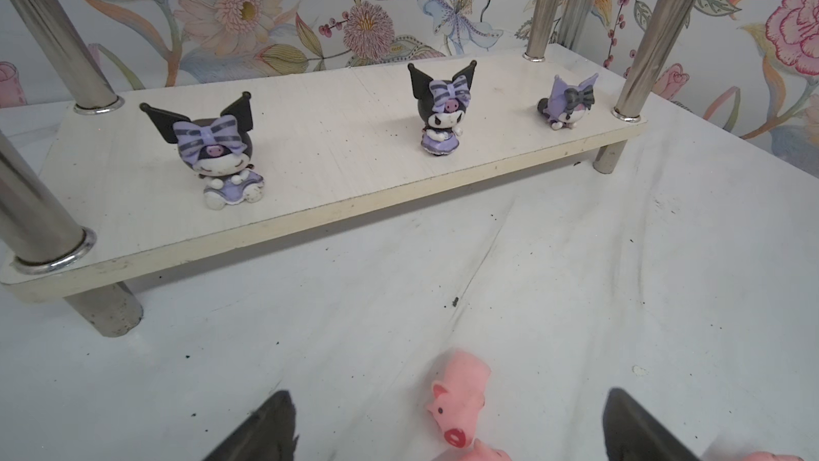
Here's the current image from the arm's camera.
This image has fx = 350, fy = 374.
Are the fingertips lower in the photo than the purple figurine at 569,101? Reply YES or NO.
YES.
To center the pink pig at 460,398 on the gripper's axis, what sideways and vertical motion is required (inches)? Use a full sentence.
The sideways and vertical offset from the gripper's axis to the pink pig at 460,398 is 0.3 inches right and 3.2 inches down.
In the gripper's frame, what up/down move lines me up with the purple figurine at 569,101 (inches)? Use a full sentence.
The gripper's vertical error to the purple figurine at 569,101, expressed in its own frame, is 1.3 inches up.
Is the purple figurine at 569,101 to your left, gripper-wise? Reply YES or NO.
NO
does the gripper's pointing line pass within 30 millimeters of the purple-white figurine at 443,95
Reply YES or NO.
NO
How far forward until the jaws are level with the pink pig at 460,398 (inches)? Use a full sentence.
Only counting the approach direction, the pink pig at 460,398 is forward of the fingertip plane by 2.5 inches.
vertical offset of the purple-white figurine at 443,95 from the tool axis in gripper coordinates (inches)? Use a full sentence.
The up/down move of the end effector in its own frame that lines it up with the purple-white figurine at 443,95 is 1.9 inches up.
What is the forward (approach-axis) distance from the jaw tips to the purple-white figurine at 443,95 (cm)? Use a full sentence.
Projected onto the approach axis, the distance from the fingertips to the purple-white figurine at 443,95 comes to 18.9 centimeters.
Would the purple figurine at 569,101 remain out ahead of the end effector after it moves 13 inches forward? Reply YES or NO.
NO
